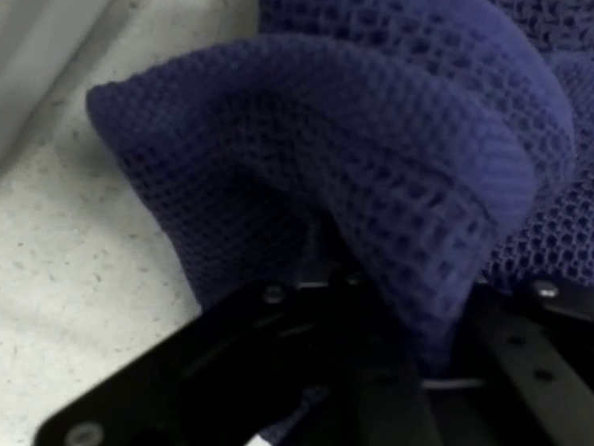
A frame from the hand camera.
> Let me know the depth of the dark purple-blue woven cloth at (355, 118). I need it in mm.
About 116 millimetres
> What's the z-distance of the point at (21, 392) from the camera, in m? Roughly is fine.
About 0.23 metres
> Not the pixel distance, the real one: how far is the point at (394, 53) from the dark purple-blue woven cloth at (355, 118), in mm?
About 18 millimetres
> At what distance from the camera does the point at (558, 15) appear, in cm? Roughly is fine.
About 16 centimetres
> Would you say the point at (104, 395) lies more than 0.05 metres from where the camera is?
Yep
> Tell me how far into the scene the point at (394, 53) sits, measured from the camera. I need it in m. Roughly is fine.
About 0.12 metres
